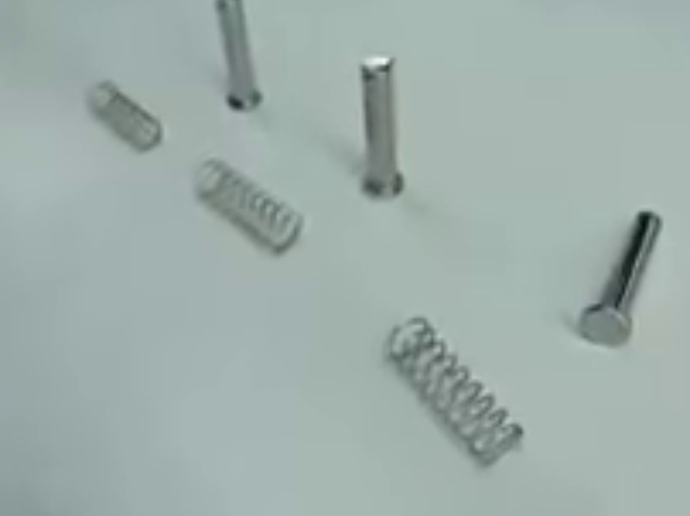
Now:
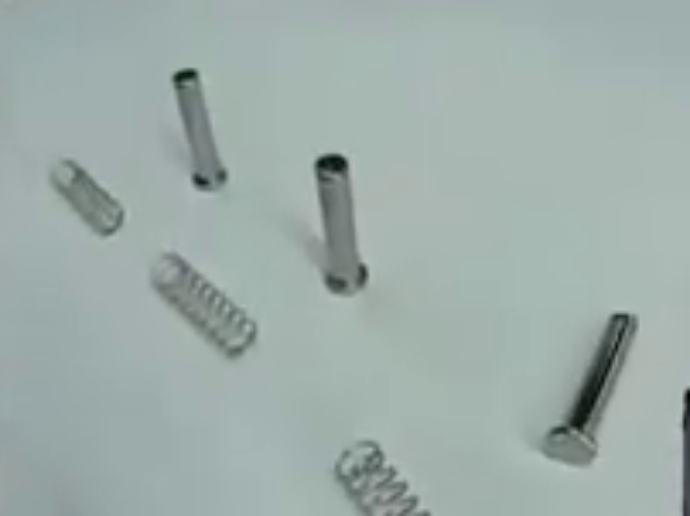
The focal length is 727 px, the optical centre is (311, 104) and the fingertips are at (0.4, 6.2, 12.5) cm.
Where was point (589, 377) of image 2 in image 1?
[618, 265]
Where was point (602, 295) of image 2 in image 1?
[625, 200]
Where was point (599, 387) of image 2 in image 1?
[629, 272]
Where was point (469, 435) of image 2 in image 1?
[509, 317]
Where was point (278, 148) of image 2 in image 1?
[311, 76]
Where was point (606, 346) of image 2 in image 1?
[633, 239]
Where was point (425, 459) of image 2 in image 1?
[469, 338]
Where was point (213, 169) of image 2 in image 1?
[249, 90]
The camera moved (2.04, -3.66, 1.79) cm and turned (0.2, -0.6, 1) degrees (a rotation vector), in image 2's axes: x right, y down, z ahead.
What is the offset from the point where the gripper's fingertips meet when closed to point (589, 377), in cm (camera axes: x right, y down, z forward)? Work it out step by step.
Match in image 1: (618, 265)
Lens distortion: too large to triangulate
Depth ≈ 22.6 cm
Right of the camera ≈ 9.6 cm
Down from the camera ≈ 9.5 cm
Offset = (right, down, depth) - fingertips = (9.6, 9.5, 22.6) - (0.4, 6.2, 12.5) = (9.2, 3.3, 10.1) cm
Between the fingers? no
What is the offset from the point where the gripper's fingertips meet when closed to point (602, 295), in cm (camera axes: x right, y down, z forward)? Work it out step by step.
Match in image 1: (625, 200)
Lens distortion: too large to triangulate
Depth ≈ 26.6 cm
Right of the camera ≈ 11.6 cm
Down from the camera ≈ 7.6 cm
Offset = (right, down, depth) - fingertips = (11.6, 7.6, 26.6) - (0.4, 6.2, 12.5) = (11.2, 1.4, 14.1) cm
Between the fingers? no
